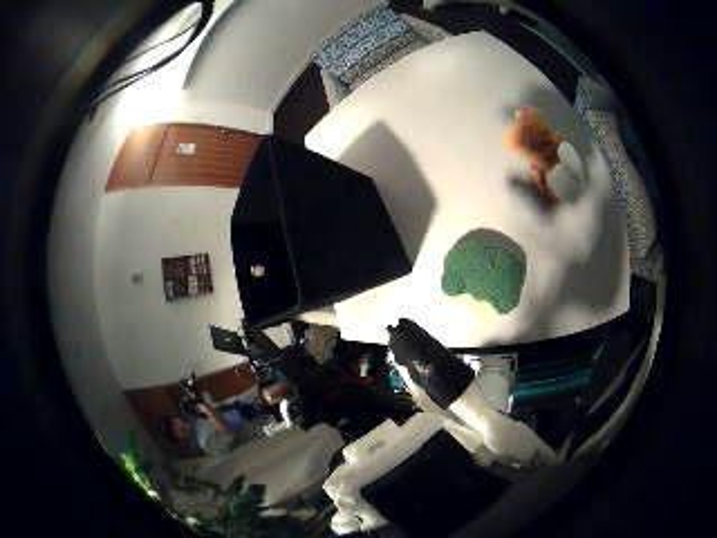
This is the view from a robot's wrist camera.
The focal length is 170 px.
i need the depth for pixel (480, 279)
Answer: Approximately 204 millimetres
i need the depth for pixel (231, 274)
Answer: Approximately 2064 millimetres
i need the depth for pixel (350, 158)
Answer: Approximately 449 millimetres
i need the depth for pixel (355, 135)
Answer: Approximately 429 millimetres
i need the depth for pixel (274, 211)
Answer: Approximately 407 millimetres
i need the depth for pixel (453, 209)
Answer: Approximately 295 millimetres
